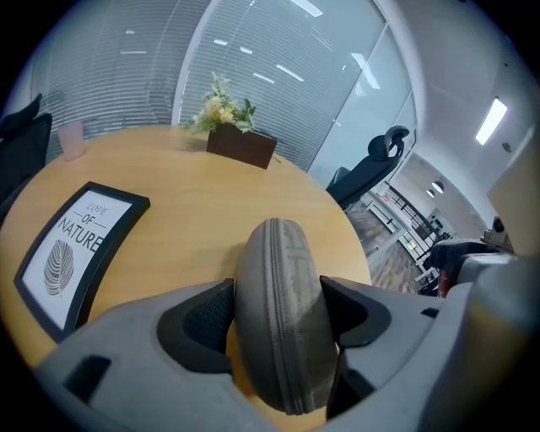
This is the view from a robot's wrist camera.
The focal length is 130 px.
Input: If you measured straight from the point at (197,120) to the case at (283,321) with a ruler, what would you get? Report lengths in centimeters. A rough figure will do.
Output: 42
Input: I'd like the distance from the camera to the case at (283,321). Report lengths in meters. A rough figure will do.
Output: 0.06
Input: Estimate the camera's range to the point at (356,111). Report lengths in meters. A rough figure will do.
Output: 0.82
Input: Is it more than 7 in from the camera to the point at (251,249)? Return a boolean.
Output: false
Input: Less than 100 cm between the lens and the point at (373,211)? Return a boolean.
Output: false
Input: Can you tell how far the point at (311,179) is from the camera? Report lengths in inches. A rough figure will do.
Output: 21
